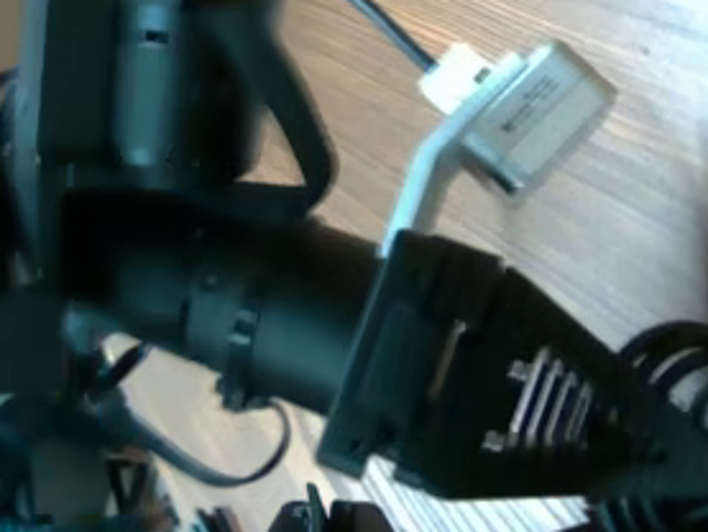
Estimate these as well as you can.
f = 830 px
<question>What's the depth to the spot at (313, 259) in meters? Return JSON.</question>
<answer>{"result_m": 0.240}</answer>
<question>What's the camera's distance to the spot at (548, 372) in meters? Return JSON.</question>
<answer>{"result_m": 0.224}</answer>
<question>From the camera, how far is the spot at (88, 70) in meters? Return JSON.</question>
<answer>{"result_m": 0.208}</answer>
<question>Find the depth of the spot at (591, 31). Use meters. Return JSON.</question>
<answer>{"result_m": 0.347}</answer>
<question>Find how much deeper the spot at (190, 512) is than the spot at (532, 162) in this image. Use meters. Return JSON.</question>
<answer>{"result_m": 0.407}</answer>
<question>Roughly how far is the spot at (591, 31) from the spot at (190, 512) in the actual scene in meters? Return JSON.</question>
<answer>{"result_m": 0.468}</answer>
